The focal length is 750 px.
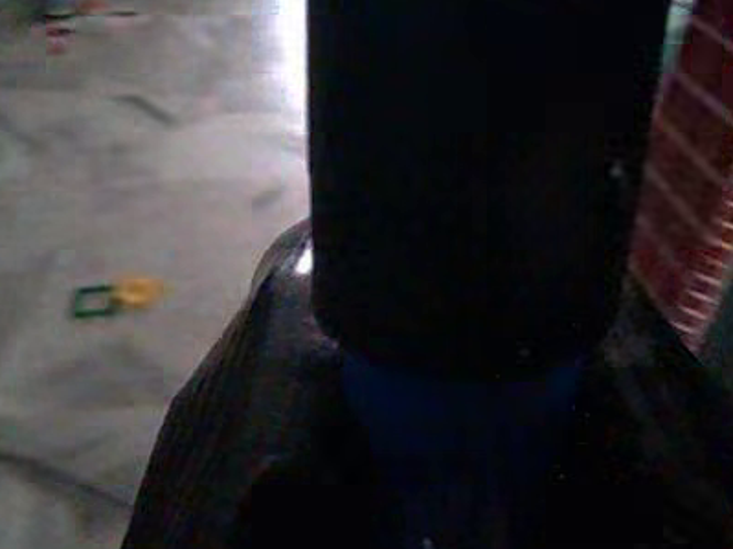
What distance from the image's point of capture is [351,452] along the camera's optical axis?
0.064 meters

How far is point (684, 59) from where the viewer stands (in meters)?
0.650

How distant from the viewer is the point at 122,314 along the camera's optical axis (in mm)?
1224

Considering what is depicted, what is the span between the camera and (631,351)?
6.7 centimetres

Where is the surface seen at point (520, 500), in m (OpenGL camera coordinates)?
(0.013, -0.019, -0.066)

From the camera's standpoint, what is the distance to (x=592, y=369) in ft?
0.219

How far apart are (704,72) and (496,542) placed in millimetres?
645

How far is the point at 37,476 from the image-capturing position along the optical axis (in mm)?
988

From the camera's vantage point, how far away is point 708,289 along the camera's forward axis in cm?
63.2

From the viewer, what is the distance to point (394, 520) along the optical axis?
6.7cm

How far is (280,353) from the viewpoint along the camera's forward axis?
6.6 cm

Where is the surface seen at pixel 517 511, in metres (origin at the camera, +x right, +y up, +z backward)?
(0.013, -0.020, -0.067)

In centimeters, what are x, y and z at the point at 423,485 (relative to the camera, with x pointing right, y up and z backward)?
(0.5, -1.8, -6.5)
